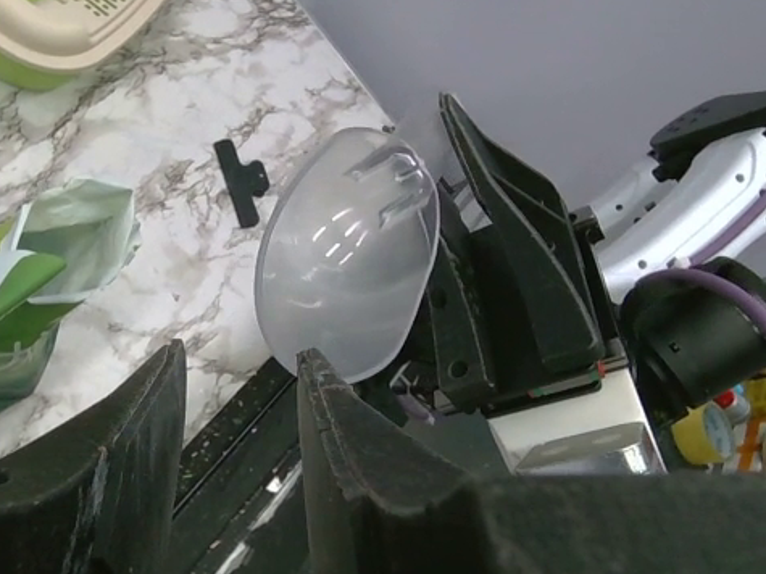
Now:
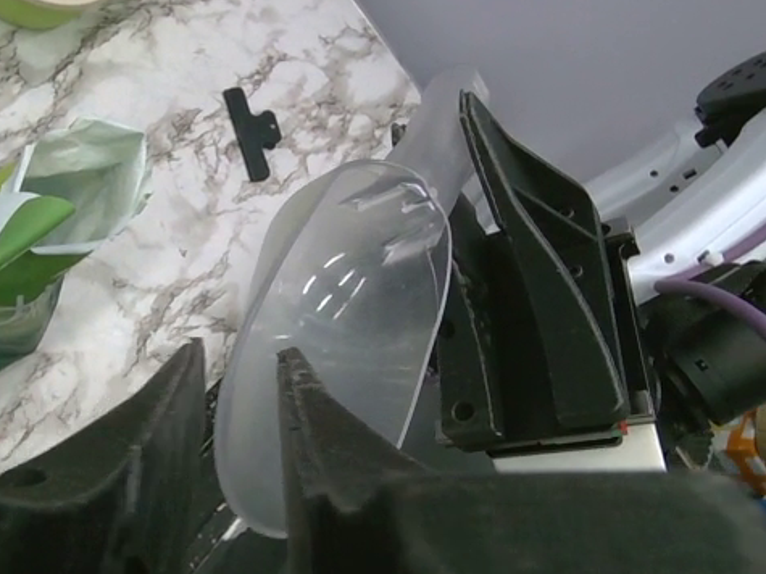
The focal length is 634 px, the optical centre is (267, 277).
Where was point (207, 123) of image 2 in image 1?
[198, 173]
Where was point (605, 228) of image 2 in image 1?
moved
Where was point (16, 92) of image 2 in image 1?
[18, 149]
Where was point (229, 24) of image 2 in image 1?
[219, 80]
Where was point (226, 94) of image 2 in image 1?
[216, 145]
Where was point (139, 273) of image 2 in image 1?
[133, 317]
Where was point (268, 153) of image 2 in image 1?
[257, 201]
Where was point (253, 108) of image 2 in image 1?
[243, 158]
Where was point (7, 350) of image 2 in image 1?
[5, 393]
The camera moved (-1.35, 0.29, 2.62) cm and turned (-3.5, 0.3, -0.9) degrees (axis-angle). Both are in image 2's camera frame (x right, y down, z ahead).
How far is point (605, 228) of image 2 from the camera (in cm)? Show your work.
Same point in image 1: it moved, so can't triangulate
Estimated depth ≈ 26.4 cm
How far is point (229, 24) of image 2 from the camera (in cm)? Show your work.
Same point in image 1: (219, 80)
Lens distortion: small
With the camera's turn undone = (219, 80) rotated by (3.5, -0.3, 0.9) degrees = (218, 36)
Parallax in y = 36 − 24 = 12 px
Pixels from centre = 36 − 277 = -241 px
Depth = (focal length × move down − pixels from centre × move ahead) ÷ parallax = (634 × 0.29 − (-241) × 2.62) ÷ 12 = (183.86 − (-631.42)) ÷ 12 = 815.28 ÷ 12 = 67.9 cm
